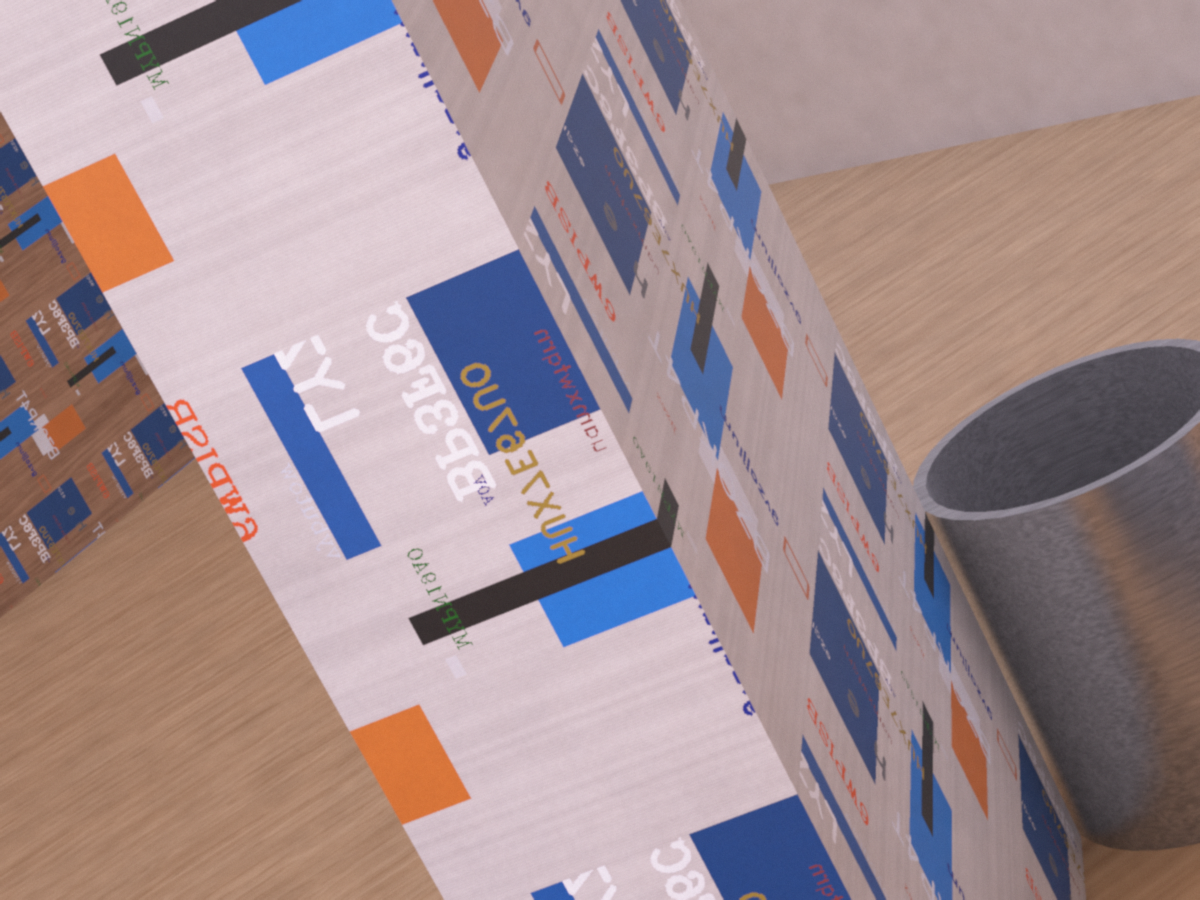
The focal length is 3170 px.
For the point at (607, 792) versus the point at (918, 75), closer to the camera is the point at (607, 792).
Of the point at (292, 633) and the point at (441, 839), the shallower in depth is the point at (441, 839).
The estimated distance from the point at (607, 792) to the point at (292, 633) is 3.1 m.
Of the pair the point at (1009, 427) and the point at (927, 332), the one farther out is the point at (927, 332).
